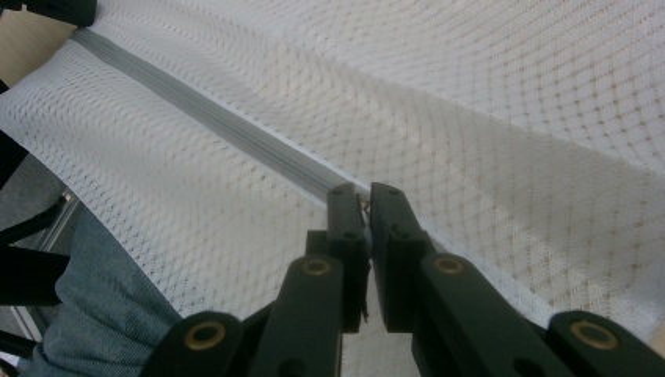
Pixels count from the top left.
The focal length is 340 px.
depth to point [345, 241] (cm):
7.8
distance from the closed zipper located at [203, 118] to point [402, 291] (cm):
16.8
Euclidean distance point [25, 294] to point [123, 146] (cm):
29.8
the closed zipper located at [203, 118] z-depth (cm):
20.2
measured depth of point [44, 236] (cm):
119.2
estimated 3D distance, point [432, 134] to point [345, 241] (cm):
10.0
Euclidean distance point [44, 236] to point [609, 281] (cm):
155.2
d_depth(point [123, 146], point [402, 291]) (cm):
13.1
